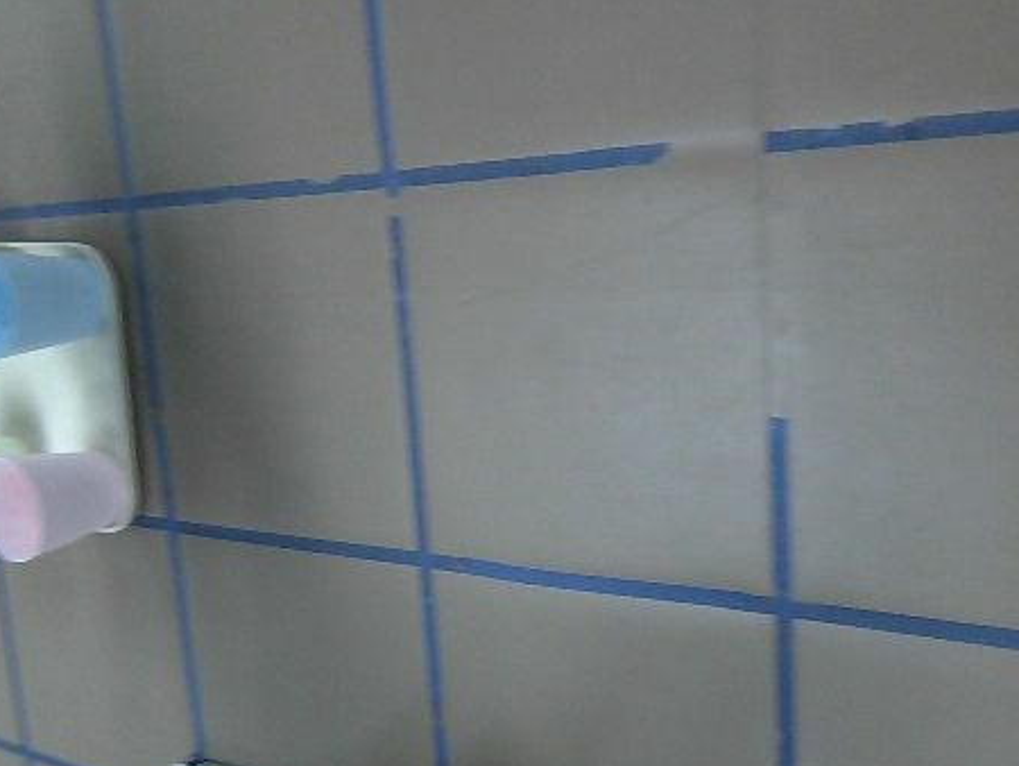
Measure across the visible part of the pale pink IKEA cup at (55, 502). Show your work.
Physical span ≈ 6.7 cm
Edges: (50, 454), (61, 546)
Apparent span = √((61 − 50)² + (546 − 454)²) = 93 px
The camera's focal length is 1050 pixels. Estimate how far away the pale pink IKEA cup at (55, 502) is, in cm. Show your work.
Distance from the camera = focal length × physical span / apparent span = 1050 × 6.7 / 93 = 75.6 cm
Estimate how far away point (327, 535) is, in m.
0.717
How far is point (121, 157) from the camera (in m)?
0.750
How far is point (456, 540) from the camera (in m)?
0.660
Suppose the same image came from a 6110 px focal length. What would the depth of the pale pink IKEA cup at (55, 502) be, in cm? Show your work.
Distance from the camera = focal length × physical span / apparent span = 6110 × 6.7 / 93 = 440.2 cm
